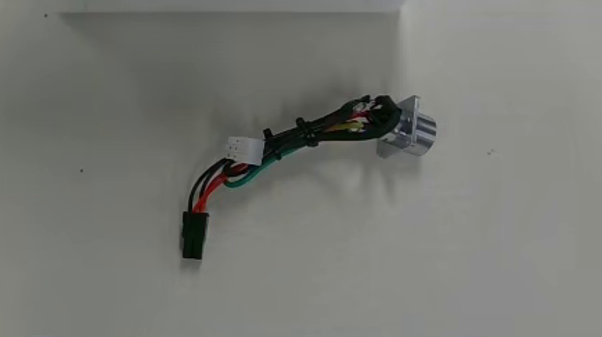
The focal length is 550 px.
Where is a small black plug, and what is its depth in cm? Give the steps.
Pixel: (194, 228)
Endpoints: (192, 259), (196, 214)
Size in pixels = sqrt((196 - 192)^2 + (259 - 214)^2) = 45 px
True size: about 2.5 cm
Depth = focal length * true size / size in pixels = 550 * 2.5 / 45 = 30.6 cm
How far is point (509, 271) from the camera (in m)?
0.312
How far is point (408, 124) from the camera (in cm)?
31.1
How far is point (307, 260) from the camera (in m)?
0.310
